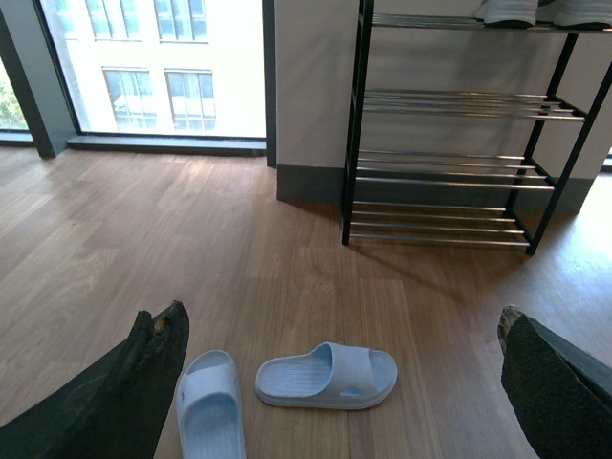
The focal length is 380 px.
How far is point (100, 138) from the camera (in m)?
1.614
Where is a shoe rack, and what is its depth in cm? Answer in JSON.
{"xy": [485, 227], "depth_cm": 105.5}
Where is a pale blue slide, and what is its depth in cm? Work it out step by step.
Position in the image: (338, 377)
Opposite edges: (259, 372), (396, 378)
Apparent size = sqrt((396 - 259)^2 + (378 - 372)^2) = 137 px
True size ≈ 23.2 cm
Depth = focal length * true size / apparent size = 380 * 23.2 / 137 = 64.4 cm
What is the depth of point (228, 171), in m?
1.383
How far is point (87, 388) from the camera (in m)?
0.067
